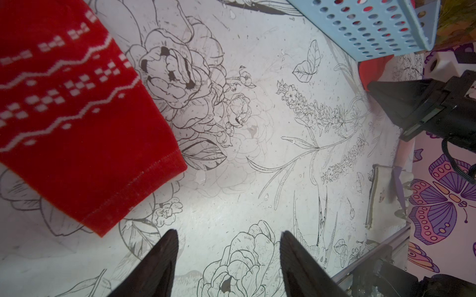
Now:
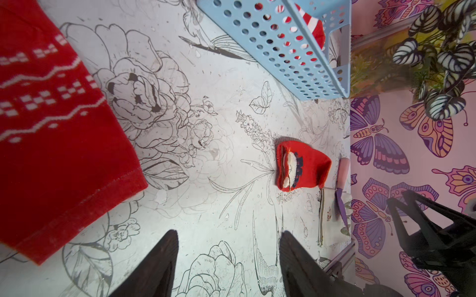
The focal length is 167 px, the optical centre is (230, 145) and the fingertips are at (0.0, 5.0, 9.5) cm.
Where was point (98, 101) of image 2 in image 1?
[133, 81]
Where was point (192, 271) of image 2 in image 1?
[232, 247]
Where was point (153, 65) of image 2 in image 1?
[185, 34]
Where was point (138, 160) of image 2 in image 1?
[176, 141]
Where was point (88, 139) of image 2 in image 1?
[128, 122]
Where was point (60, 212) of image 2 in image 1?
[112, 193]
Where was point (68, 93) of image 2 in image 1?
[105, 75]
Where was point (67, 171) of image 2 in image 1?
[113, 154]
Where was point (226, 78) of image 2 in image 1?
[266, 41]
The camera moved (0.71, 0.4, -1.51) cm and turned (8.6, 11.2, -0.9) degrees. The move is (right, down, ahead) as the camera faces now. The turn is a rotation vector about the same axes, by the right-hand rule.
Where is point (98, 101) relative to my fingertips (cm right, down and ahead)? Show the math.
In image 1: (133, 81)
Lens distortion: small
With the camera's turn undone = (133, 81) rotated by (-8.6, -11.2, 0.9) degrees = (91, 100)
Parallax in x = 91 − 98 = -7 px, too small to triangulate
Depth ≈ 11.7 cm
Right of the camera ≈ -9.2 cm
Down from the camera ≈ -2.9 cm
From the fingertips = (right, down, depth) − fingertips = (-9.2, -2.9, 11.7) − (0.0, 5.0, 9.5) = (-9.2, -7.9, 2.2) cm
Would the fingertips close on that exact spot? no
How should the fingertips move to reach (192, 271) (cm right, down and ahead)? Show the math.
In image 1: (232, 247)
Lens distortion: small
With the camera's turn undone = (232, 247) rotated by (-8.6, -11.2, 0.9) degrees = (195, 288)
Parallax in y = 288 − 271 = 17 px
Pixels from centre = 288 − 145 = 143 px
Depth = (focal length × move down − pixels from centre × move ahead) / parallax = (167 × 0.4 − 143 × (-1.51)) / 17 = (66.8 − (-215.93)) / 17 = 282.73 / 17 = 16.6 cm
Right of the camera ≈ -3.7 cm
Down from the camera ≈ 11.8 cm
From the fingertips = (right, down, depth) − fingertips = (-3.7, 11.8, 16.6) − (0.0, 5.0, 9.5) = (-3.7, 6.8, 7.1) cm
Would the fingertips close on that exact spot? no
